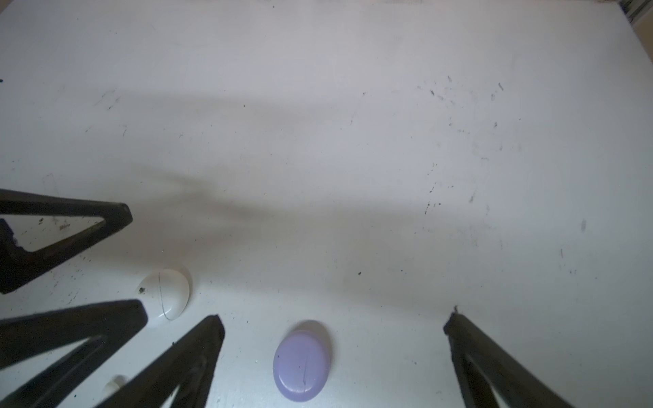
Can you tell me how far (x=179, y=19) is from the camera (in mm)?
408

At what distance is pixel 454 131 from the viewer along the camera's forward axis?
0.987 ft

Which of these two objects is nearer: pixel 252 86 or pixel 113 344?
pixel 113 344

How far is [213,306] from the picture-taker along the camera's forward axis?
23.1cm

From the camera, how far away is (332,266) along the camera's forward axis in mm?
242

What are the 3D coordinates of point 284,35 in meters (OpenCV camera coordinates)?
(-0.084, -0.254, 0.383)

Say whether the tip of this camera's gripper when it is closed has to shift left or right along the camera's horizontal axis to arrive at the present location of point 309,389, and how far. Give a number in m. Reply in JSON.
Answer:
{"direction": "left", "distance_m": 0.021}

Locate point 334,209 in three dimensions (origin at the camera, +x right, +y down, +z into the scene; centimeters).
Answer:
(0.0, 1.3, 26.5)

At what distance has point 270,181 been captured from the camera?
0.924 ft

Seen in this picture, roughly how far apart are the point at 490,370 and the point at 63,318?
6.07 inches

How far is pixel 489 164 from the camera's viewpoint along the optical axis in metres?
0.281

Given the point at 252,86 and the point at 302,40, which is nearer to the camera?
the point at 252,86

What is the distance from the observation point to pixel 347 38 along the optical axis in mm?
377

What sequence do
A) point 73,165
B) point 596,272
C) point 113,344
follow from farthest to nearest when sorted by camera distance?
point 73,165 → point 596,272 → point 113,344

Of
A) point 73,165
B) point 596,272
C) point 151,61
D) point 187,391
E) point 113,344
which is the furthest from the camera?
point 151,61

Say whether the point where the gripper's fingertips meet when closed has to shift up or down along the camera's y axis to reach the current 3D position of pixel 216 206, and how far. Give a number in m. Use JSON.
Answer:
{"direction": "up", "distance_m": 0.040}

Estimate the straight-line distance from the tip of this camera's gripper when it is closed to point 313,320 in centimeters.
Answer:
14.5

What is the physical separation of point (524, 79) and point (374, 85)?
0.216 metres

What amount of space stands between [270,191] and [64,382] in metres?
0.202

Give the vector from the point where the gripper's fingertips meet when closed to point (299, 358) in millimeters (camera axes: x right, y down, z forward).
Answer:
(-30, 83, 107)

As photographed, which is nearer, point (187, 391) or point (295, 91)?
point (187, 391)

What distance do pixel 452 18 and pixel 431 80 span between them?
146 mm

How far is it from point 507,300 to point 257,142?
0.327 meters

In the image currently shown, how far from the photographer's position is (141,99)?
0.338 metres

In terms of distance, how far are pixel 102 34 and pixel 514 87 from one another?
67.4 cm

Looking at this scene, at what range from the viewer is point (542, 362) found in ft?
0.676

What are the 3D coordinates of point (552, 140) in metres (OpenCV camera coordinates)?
(0.277, -0.068, 0.291)
